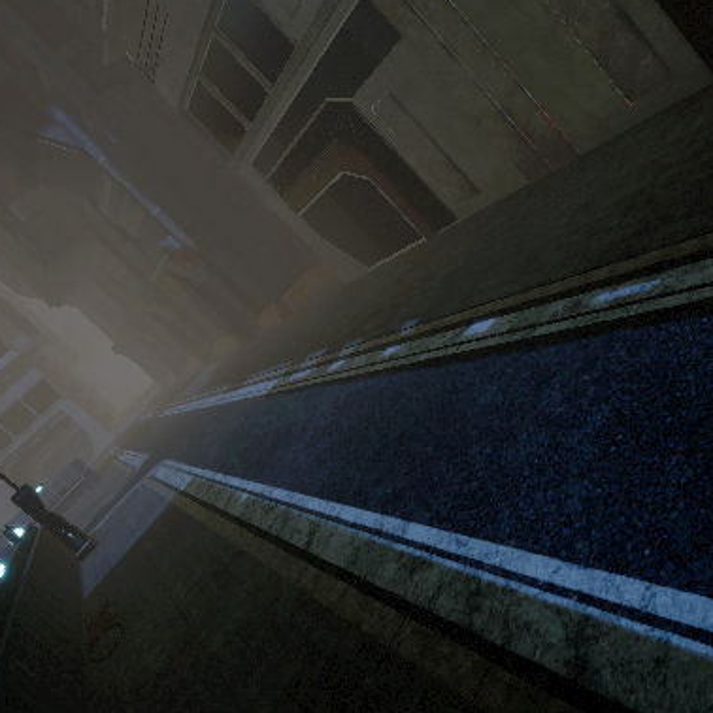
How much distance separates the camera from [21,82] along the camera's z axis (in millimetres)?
28153

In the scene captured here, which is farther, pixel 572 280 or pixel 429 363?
pixel 429 363

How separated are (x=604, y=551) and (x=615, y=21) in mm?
9017

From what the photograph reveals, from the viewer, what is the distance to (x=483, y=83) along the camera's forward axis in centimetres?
1199

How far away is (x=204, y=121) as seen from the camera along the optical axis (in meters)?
21.4

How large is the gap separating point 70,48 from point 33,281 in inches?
1122

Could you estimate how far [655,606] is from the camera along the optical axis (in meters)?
3.80

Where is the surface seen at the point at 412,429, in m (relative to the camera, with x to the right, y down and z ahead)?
(0.79, 0.96, 8.56)

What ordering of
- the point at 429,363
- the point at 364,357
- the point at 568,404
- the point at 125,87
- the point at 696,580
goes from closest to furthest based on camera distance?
the point at 696,580 → the point at 568,404 → the point at 429,363 → the point at 364,357 → the point at 125,87

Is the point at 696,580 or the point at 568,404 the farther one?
the point at 568,404

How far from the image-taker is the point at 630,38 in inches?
370

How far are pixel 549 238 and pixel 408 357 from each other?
10.7ft

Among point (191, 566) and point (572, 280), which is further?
point (191, 566)

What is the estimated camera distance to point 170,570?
12578 millimetres

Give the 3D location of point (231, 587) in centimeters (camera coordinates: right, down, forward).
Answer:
(-177, 325, 947)

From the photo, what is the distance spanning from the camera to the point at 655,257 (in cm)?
666

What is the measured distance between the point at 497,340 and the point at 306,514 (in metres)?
3.74

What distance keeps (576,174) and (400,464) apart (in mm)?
6969

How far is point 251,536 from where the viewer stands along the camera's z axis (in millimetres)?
10336

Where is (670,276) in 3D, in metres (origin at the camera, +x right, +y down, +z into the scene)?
(3.37, -0.86, 6.20)

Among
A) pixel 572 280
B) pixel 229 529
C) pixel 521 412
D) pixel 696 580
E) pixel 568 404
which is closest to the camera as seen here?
pixel 696 580

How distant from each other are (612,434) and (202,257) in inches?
1104

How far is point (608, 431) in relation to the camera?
5.25 metres
